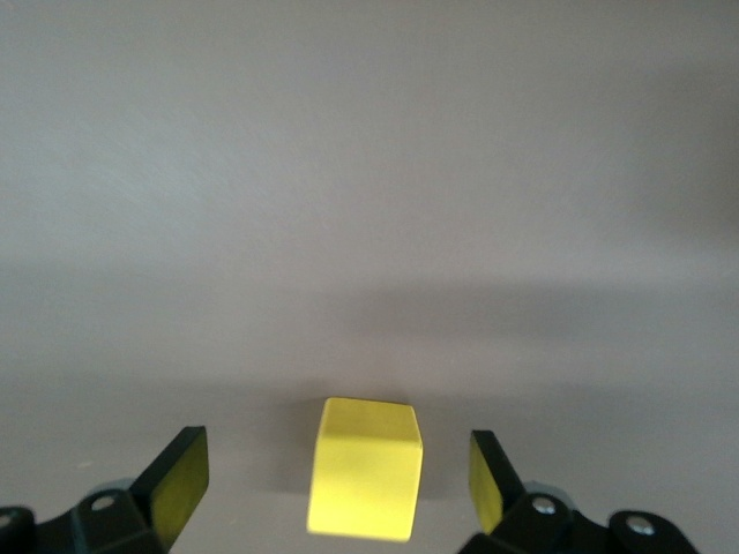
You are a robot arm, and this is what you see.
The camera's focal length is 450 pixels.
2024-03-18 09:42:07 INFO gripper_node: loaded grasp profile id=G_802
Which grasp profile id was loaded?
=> The loaded grasp profile id was G_802.
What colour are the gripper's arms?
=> Mostly black
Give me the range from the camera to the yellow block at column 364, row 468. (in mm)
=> 210 mm
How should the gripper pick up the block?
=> Centre it, then grip opposite sides gently
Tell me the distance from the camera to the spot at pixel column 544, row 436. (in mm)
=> 257 mm
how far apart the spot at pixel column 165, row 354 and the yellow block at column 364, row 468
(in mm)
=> 127 mm
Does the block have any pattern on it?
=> No, its visible faces look plain, with no printed pattern.
